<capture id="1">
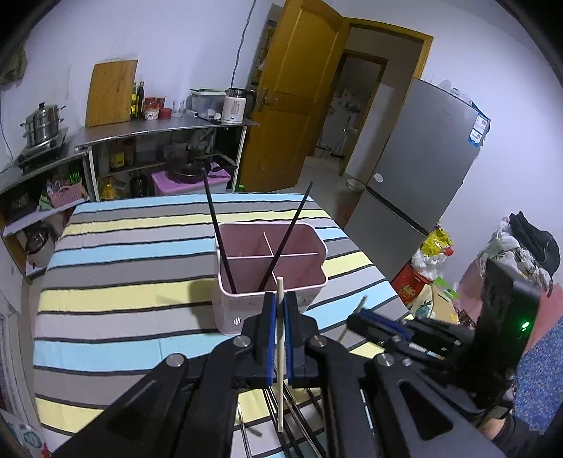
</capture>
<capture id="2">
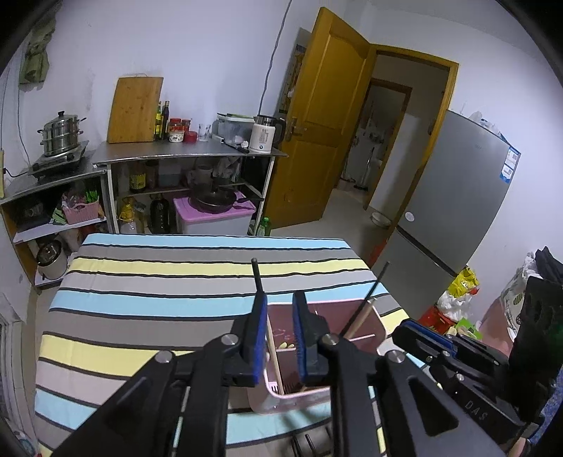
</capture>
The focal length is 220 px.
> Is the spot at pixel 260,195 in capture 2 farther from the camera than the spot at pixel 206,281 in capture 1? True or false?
True.
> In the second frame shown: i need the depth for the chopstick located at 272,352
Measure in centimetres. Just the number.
17.7
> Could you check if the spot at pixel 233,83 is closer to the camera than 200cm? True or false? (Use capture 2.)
True.
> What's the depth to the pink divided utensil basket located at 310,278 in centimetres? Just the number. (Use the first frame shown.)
32.1
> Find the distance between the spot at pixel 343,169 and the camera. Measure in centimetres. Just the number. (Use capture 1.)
303.6
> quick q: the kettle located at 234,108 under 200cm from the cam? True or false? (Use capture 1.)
True.
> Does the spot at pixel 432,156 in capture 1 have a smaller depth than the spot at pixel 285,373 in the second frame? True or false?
False.
